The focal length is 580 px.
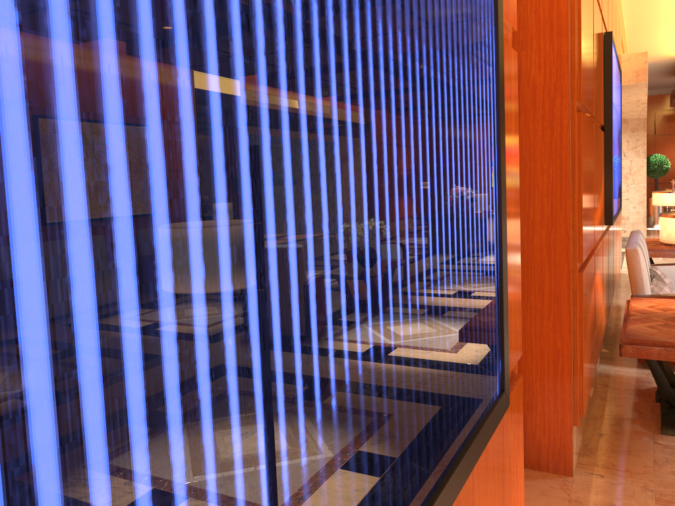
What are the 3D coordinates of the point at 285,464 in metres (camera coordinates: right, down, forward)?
(-0.04, 0.16, 0.41)

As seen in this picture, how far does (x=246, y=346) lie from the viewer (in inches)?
14.4

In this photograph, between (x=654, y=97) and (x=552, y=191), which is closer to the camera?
(x=552, y=191)

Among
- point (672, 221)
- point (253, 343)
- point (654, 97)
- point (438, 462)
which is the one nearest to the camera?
point (253, 343)

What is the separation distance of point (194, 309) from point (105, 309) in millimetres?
62

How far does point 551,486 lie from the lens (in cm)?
289

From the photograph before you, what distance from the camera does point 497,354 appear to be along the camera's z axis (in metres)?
0.99

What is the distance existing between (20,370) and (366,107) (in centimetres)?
37

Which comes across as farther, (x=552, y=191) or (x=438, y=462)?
(x=552, y=191)

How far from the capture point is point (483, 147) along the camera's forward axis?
904mm

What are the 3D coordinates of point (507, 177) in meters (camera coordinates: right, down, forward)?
(0.38, -0.12, 1.32)

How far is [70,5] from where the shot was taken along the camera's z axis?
0.83 feet

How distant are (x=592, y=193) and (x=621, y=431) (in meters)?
1.43

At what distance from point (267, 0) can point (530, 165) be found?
2745mm

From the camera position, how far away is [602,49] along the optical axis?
169 inches

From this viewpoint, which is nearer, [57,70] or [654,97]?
[57,70]

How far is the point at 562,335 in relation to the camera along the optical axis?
2933 millimetres

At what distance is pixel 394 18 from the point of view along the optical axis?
58 centimetres

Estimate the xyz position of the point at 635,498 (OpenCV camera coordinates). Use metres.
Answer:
(1.41, 1.27, 2.76)

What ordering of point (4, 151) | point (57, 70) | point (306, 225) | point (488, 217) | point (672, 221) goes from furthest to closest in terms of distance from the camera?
point (672, 221) → point (488, 217) → point (306, 225) → point (57, 70) → point (4, 151)

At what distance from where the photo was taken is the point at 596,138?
3.71 metres

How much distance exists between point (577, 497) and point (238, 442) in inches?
116

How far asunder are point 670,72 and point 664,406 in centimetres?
1542
